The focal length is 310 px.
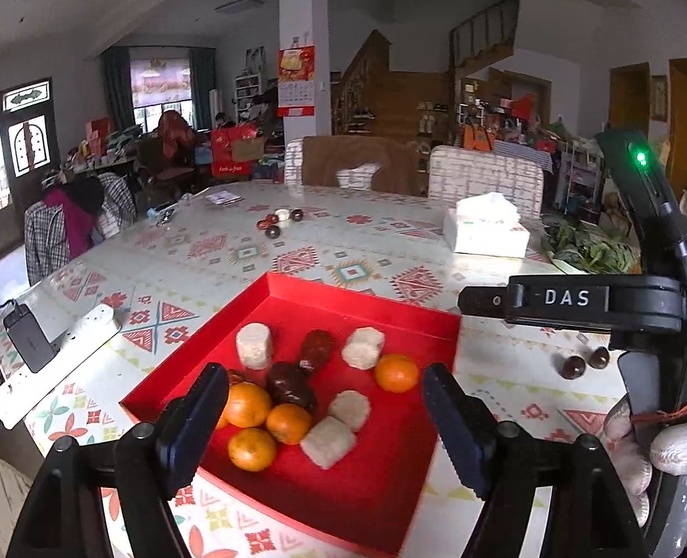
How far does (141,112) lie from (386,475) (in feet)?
21.159

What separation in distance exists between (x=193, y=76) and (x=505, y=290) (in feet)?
23.977

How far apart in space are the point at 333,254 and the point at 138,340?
0.313 meters

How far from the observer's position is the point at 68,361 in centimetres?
23.9

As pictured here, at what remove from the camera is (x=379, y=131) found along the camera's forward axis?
3.517 metres

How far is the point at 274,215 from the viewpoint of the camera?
23.46 inches

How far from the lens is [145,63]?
3.847 m

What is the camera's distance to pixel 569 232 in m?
0.459

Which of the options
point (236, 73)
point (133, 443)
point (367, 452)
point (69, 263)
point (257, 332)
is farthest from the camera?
point (236, 73)

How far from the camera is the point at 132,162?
2.749 metres

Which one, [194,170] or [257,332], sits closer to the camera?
[257,332]

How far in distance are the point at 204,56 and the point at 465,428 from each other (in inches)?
302.71

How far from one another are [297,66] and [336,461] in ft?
9.267

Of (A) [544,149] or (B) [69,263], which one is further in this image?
(A) [544,149]

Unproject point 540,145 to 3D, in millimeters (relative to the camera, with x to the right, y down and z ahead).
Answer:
(1849, -1245, 2249)

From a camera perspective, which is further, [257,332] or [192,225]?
[192,225]

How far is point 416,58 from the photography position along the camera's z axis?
3.741 m

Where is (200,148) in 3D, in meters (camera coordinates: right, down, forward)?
(-1.730, -1.607, 3.229)

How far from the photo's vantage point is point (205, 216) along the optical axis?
65.8cm

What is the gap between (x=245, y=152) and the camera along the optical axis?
101.66 inches

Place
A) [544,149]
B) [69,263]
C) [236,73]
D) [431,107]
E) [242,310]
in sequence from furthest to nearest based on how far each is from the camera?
1. [236,73]
2. [431,107]
3. [544,149]
4. [69,263]
5. [242,310]

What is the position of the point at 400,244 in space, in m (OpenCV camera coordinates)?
(0.098, -0.059, 0.520)

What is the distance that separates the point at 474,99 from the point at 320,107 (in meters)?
1.508
